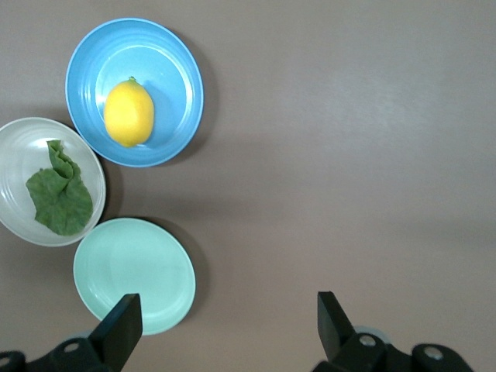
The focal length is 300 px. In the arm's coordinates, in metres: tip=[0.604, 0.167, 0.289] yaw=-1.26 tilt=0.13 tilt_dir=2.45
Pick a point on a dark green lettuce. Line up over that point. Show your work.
Dark green lettuce: pixel (59, 194)
Where the gripper would land: (262, 191)
Offset right in the image ≈ -0.315 m
Offset up in the image ≈ -0.005 m
Image right, in the arm's axes = (cos(yaw), sin(yaw)) = (cos(-1.26), sin(-1.26)) = (0.306, -0.952)
Image up, in the arm's axes = (-sin(yaw), cos(yaw)) = (0.952, 0.306)
Move = offset right · image right + offset up · image up = -0.315 · (0.306, -0.952) + (-0.005) · (0.952, 0.306) = (-0.101, 0.298) m
Goal = tip + move = (0.604, 0.167) + (-0.101, 0.298) = (0.503, 0.465) m
Length of the move = √((-0.101)² + 0.298²) = 0.315 m
Lined up to begin with (within 0.02 m)? 0.315 ≥ 0.02, so no
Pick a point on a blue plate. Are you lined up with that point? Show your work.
Blue plate: pixel (170, 70)
Where the gripper would land: (262, 191)
Offset right in the image ≈ -0.127 m
Offset up in the image ≈ 0.173 m
Image right, in the arm's axes = (cos(yaw), sin(yaw)) = (cos(-1.26), sin(-1.26)) = (0.306, -0.952)
Image up, in the arm's axes = (-sin(yaw), cos(yaw)) = (0.952, 0.306)
Move = offset right · image right + offset up · image up = -0.127 · (0.306, -0.952) + 0.173 · (0.952, 0.306) = (0.126, 0.174) m
Goal = tip + move = (0.604, 0.167) + (0.126, 0.174) = (0.730, 0.341) m
Length of the move = √(0.126² + 0.174²) = 0.215 m
Lined up (within 0.02 m)? 0.215 ≥ 0.02, so no
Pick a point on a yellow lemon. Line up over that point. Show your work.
Yellow lemon: pixel (129, 113)
Where the gripper would land: (262, 191)
Offset right in the image ≈ -0.164 m
Offset up in the image ≈ 0.111 m
Image right, in the arm's axes = (cos(yaw), sin(yaw)) = (cos(-1.26), sin(-1.26)) = (0.306, -0.952)
Image up, in the arm's axes = (-sin(yaw), cos(yaw)) = (0.952, 0.306)
Move = offset right · image right + offset up · image up = -0.164 · (0.306, -0.952) + 0.111 · (0.952, 0.306) = (0.055, 0.190) m
Goal = tip + move = (0.604, 0.167) + (0.055, 0.190) = (0.659, 0.357) m
Length of the move = √(0.055² + 0.190²) = 0.198 m
Lined up to begin with (within 0.02 m)? 0.198 ≥ 0.02, so no
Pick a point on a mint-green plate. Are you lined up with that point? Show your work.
Mint-green plate: pixel (132, 275)
Where the gripper would land: (262, 191)
Offset right in the image ≈ -0.212 m
Offset up in the image ≈ -0.139 m
Image right, in the arm's axes = (cos(yaw), sin(yaw)) = (cos(-1.26), sin(-1.26)) = (0.306, -0.952)
Image up, in the arm's axes = (-sin(yaw), cos(yaw)) = (0.952, 0.306)
Move = offset right · image right + offset up · image up = -0.212 · (0.306, -0.952) + (-0.139) · (0.952, 0.306) = (-0.197, 0.159) m
Goal = tip + move = (0.604, 0.167) + (-0.197, 0.159) = (0.407, 0.326) m
Length of the move = √((-0.197)² + 0.159²) = 0.253 m
Lined up (within 0.02 m)? 0.253 ≥ 0.02, so no
